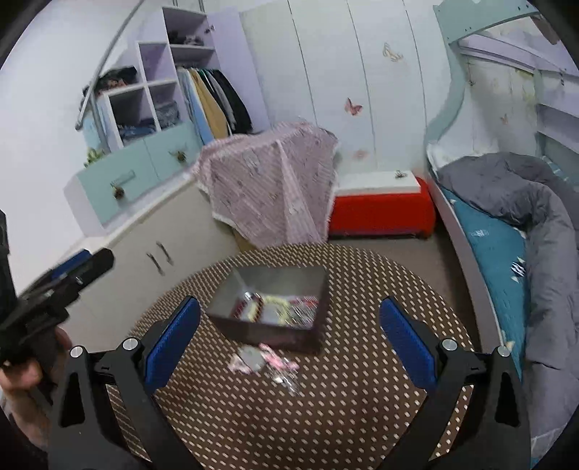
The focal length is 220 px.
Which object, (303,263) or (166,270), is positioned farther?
(166,270)

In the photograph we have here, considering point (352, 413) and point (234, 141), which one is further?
point (234, 141)

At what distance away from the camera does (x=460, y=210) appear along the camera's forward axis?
0.84 metres

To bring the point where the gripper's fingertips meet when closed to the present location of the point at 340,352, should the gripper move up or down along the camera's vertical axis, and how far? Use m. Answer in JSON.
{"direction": "down", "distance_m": 0.107}

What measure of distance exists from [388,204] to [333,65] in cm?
100.7

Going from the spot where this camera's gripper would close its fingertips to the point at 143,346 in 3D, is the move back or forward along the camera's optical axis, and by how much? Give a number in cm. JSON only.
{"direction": "back", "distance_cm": 6.5}

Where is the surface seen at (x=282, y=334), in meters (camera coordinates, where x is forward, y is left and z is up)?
(0.235, 0.006, -0.111)

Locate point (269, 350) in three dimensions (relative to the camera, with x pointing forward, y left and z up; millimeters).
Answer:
(256, 24, -145)

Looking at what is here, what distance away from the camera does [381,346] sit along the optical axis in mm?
235

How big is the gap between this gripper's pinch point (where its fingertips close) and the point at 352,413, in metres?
0.17

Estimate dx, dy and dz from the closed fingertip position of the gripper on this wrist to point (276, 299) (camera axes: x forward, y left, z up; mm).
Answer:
(208, 19, -62)

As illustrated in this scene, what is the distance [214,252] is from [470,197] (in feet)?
4.55

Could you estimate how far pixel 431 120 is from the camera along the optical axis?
1.15 metres

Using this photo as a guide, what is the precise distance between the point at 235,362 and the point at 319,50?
167.8 cm

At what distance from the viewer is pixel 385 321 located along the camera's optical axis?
10.2cm

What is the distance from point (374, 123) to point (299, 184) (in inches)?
33.53

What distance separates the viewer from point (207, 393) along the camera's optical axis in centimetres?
22.5

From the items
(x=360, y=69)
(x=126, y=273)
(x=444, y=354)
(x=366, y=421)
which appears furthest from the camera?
(x=360, y=69)

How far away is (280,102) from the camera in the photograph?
141.9cm

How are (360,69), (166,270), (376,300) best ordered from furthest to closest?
(360,69) > (166,270) > (376,300)

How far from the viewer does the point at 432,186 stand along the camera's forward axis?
1.22 m

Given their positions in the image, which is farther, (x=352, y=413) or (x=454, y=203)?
(x=454, y=203)

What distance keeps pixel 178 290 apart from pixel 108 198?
62.5 cm

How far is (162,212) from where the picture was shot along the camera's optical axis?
853mm

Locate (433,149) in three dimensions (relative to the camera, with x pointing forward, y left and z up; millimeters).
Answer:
(1186, -975, 581)

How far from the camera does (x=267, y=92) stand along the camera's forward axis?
1.39 m

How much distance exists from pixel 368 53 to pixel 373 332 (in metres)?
1.59
